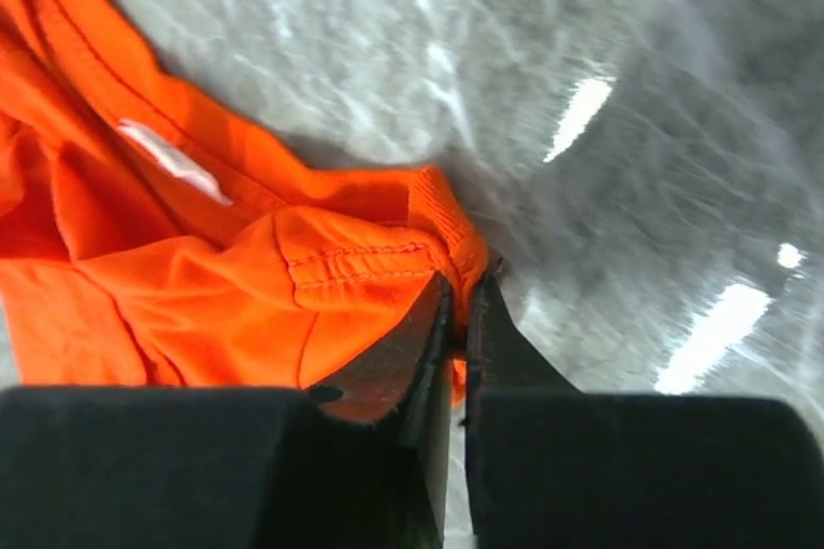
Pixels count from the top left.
1. What's the remaining forward stroke to the orange shirt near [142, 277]?
23 millimeters
2. How far does the orange shirt sit to either side of the jaws?
107 millimeters left
